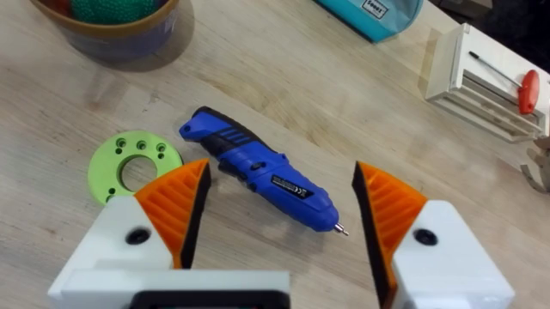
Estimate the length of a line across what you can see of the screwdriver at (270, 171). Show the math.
Actual size ≈ 5.1 cm
Edge pixels: (256, 191), (283, 154)
Size in pixels = sqrt((283 - 256)^2 + (191 - 154)^2) = 46 px
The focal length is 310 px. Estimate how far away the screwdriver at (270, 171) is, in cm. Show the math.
Depth = focal length * actual size / size in pixels = 310 * 5.1 / 46 = 34.4 cm
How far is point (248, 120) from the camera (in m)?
0.39
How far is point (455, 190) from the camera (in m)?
0.46
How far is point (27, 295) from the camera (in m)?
0.30
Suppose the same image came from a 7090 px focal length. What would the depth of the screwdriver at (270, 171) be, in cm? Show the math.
Depth = focal length * actual size / size in pixels = 7090 * 5.1 / 46 = 786.1 cm
